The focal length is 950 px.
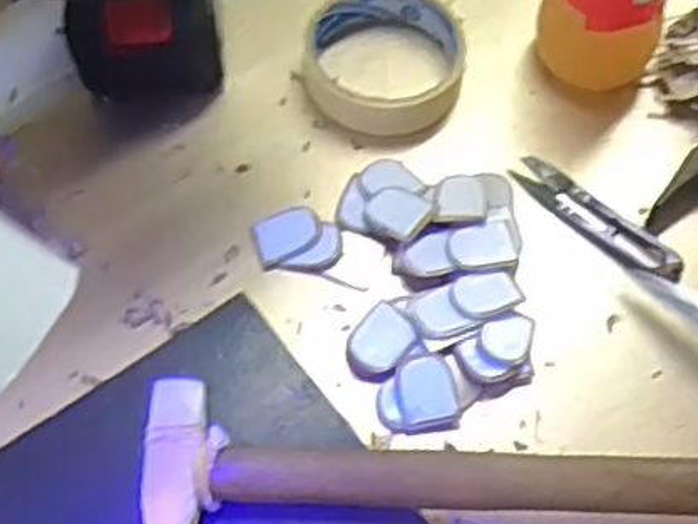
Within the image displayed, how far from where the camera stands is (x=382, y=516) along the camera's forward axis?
1.262 ft

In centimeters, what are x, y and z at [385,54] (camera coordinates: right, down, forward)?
(2.1, -11.6, 53.6)

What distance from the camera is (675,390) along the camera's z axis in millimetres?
435

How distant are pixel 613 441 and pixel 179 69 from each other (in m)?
0.282

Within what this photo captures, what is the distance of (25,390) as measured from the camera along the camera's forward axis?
1.427 feet

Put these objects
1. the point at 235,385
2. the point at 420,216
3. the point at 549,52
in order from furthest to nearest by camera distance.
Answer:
the point at 549,52 → the point at 420,216 → the point at 235,385

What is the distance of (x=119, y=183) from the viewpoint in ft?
1.619

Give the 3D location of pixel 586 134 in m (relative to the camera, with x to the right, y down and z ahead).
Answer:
(0.130, -0.070, 0.516)

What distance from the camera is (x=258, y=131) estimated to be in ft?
1.667

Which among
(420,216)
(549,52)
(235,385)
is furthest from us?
(549,52)

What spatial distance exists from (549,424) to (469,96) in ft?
0.623

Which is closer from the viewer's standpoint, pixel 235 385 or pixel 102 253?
pixel 235 385

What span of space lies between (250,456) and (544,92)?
0.264m

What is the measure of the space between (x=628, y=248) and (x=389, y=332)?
130 mm

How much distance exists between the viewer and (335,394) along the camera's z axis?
434mm

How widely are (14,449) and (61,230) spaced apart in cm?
11.9

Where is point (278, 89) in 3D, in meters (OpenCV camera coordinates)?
(-0.038, -0.093, 0.518)

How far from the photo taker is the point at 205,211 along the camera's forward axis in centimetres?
48.3

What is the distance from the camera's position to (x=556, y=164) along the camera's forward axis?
0.497 metres

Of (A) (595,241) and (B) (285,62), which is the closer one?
(A) (595,241)

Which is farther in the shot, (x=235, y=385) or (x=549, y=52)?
(x=549, y=52)

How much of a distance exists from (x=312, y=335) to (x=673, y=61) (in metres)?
0.249

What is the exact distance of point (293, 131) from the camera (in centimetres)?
50.7
